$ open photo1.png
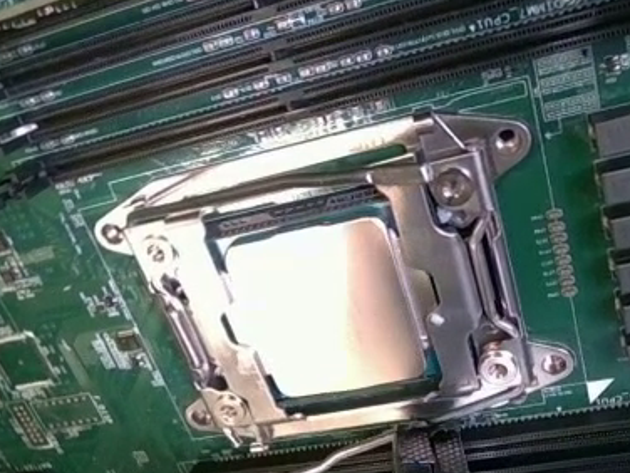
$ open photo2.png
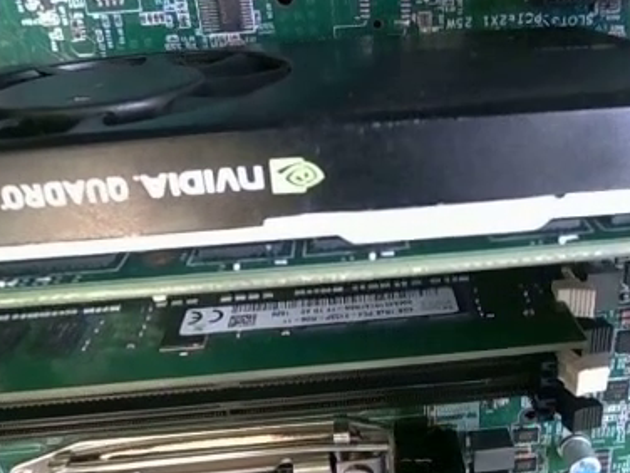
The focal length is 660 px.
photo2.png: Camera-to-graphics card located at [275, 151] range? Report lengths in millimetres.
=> around 60 millimeters
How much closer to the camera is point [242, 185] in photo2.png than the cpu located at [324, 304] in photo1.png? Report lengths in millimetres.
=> 90 millimeters
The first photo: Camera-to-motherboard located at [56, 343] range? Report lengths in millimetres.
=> around 182 millimeters
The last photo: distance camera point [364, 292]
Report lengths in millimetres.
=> around 134 millimeters
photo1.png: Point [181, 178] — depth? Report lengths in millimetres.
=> around 151 millimeters
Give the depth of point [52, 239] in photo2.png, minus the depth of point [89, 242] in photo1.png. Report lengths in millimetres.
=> -102 millimeters
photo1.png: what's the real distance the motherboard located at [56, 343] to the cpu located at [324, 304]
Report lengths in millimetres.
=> around 79 millimeters
